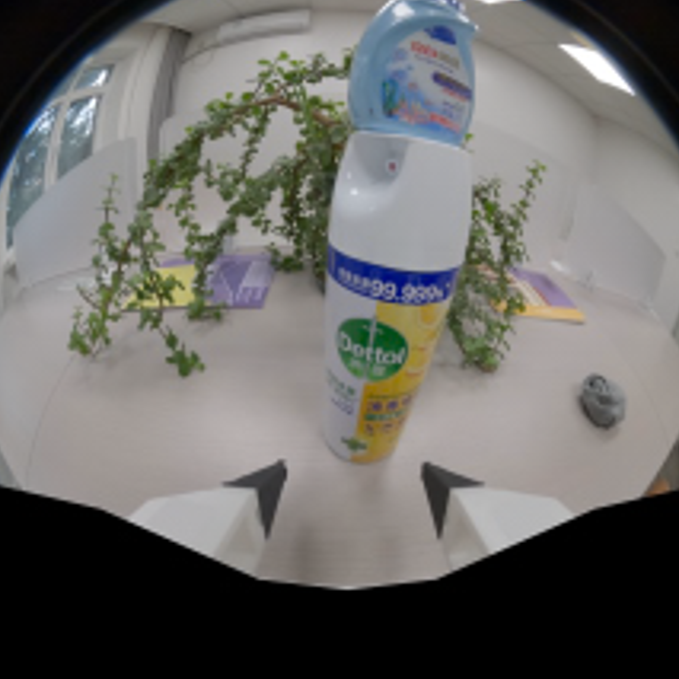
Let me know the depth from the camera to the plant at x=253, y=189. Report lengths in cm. 29.1 cm
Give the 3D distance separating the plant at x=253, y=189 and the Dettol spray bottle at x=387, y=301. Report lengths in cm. 27.4 cm
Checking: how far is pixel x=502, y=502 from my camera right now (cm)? 7.3 cm
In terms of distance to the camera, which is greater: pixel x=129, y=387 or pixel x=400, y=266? pixel x=129, y=387
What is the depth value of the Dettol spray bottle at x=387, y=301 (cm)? 11.1 cm
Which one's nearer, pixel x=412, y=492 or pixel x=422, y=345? pixel x=422, y=345
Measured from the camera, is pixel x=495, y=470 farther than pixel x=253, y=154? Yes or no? no
